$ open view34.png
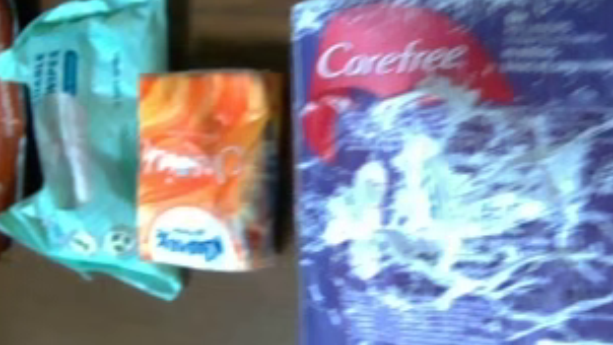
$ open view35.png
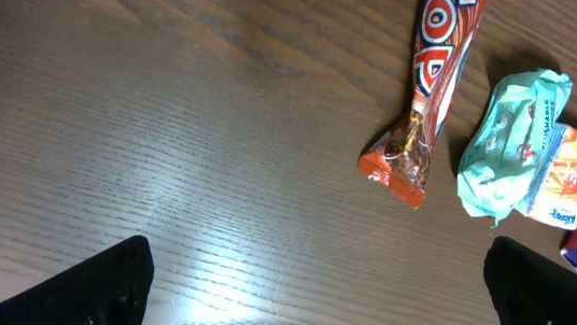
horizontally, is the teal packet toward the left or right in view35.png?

Right

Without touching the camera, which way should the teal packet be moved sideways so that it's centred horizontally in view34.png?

Right

